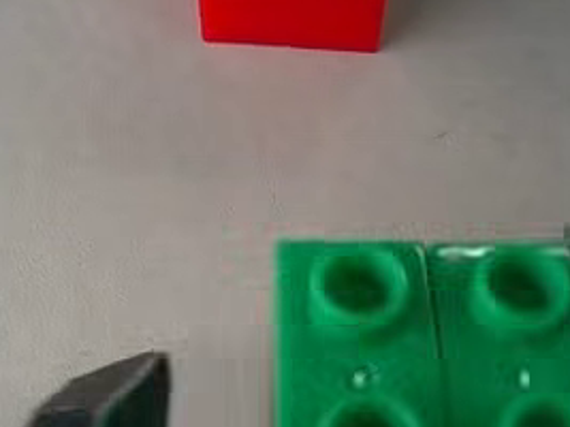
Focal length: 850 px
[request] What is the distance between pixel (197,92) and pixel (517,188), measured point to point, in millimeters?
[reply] 54 millimeters.
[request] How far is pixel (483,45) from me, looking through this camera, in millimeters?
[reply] 149 millimeters.
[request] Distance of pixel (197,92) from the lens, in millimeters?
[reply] 142 millimeters.
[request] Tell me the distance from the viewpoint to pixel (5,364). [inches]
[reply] 4.5 inches.
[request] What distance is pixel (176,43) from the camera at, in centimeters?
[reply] 14.7 centimeters.
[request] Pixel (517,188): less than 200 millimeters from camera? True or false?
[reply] True.
